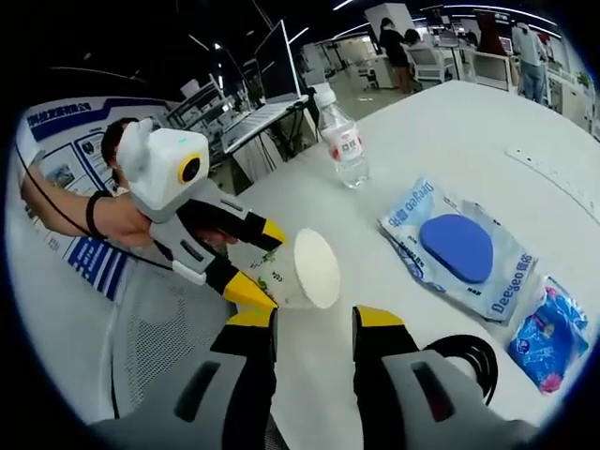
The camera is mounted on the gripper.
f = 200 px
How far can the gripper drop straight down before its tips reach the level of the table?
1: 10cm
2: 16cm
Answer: 1
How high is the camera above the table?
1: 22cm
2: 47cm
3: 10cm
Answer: 1
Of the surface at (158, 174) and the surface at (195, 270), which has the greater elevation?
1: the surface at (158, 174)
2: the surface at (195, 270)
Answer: 1
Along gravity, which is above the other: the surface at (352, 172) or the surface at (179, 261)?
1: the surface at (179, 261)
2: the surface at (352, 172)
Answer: 1
